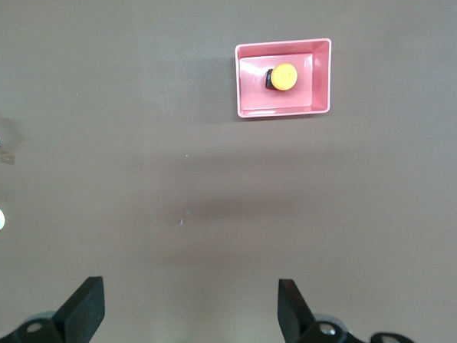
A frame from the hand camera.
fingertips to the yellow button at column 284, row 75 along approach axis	30.0 cm.
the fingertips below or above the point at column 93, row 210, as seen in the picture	Below.
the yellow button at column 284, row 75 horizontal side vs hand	Right.
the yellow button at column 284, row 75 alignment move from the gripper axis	Right 11.9 cm, up 18.0 cm.
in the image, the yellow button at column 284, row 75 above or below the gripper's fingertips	Above.
